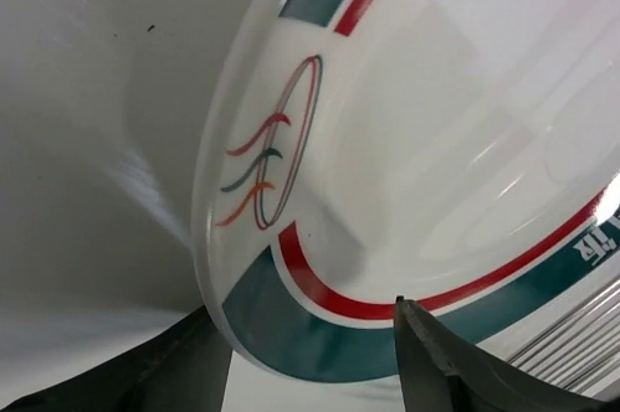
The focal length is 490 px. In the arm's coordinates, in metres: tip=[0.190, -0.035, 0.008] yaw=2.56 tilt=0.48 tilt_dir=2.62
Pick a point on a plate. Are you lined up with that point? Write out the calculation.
Plate: pixel (447, 128)
Going straight down, the gripper lands at: (310, 306)
Error right in the picture ≈ 0.043 m
Error up in the picture ≈ 0.049 m
Picture right, in the arm's axes = (cos(yaw), sin(yaw)) = (cos(2.56), sin(2.56)) = (-0.836, 0.549)
Picture up, in the arm's axes = (-sin(yaw), cos(yaw)) = (-0.549, -0.836)
Move = error right × picture right + error up × picture up = 0.043 × (-0.836, 0.549) + 0.049 × (-0.549, -0.836) = (-0.063, -0.017) m
Target = tip + move = (0.190, -0.035) + (-0.063, -0.017) = (0.127, -0.052) m
Distance to move = √((-0.063)² + (-0.017)²) = 0.065 m
Lined up (within 0.02 m)? 0.065 ≥ 0.02, so no
